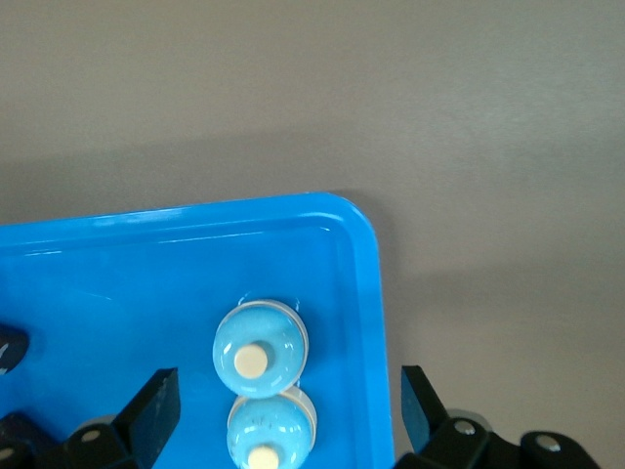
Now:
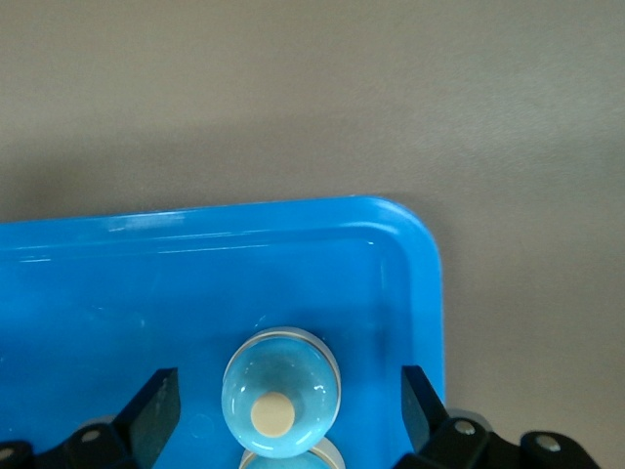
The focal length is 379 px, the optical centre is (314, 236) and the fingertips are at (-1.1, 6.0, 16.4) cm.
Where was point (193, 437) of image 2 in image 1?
[193, 392]
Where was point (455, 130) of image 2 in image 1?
[391, 138]
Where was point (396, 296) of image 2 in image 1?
[347, 273]
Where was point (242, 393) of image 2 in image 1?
[228, 348]
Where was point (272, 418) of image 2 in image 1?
[251, 364]
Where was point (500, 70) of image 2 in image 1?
[424, 91]
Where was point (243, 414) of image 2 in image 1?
[229, 364]
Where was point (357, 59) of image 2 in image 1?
[313, 84]
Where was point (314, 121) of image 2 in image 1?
[280, 134]
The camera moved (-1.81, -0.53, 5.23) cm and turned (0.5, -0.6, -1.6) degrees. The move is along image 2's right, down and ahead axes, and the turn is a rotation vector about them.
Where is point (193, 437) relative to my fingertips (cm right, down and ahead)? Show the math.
In image 1: (193, 392)
Lens distortion: small
Without the rotation = (193, 392) rotated by (-0.5, 0.6, 1.6) degrees = (193, 392)
Shift in y = 392 - 437 = -45 px
Pixels from centre = 392 - 236 = 156 px
Depth = (focal length × move down - pixels from centre × move ahead) / shift = (379 × (-0.53) - 156 × 5.23) / (-45) = (-200.87 - 815.88) / (-45) = -1016.75 / (-45) = 22.6 cm
Right of the camera ≈ -7.3 cm
Down from the camera ≈ 12.1 cm
Offset = (right, down, depth) - fingertips = (-7.3, 12.1, 22.6) - (-1.1, 6.0, 16.4) = (-6.2, 6.1, 6.2) cm
Would the fingertips close on that exact spot? no
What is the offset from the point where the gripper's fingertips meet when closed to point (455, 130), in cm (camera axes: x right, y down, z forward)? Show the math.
In image 1: (391, 138)
Lens distortion: small
Without the rotation = (391, 138) rotated by (-0.5, 0.6, 1.6) degrees = (398, 144)
Shift in x = 398 - 455 = -57 px
Pixels from centre = 398 - 314 = 84 px
Depth = (focal length × move right - pixels from centre × move ahead) / shift = (379 × (-1.81) - 84 × 5.23) / (-57) = (-685.99 - 439.32) / (-57) = -1125.31 / (-57) = 19.7 cm
Right of the camera = (x - centre x) × depth / focal length = (455 - 314) × 19.7 / 379 = 7.3 cm
Down from the camera = (y - centre y) × depth / focal length = (130 - 236) × 19.7 / 379 = -5.5 cm
Offset = (right, down, depth) - fingertips = (7.3, -5.5, 19.7) - (-1.1, 6.0, 16.4) = (8.4, -11.5, 3.3) cm
Would the fingertips close on that exact spot? no
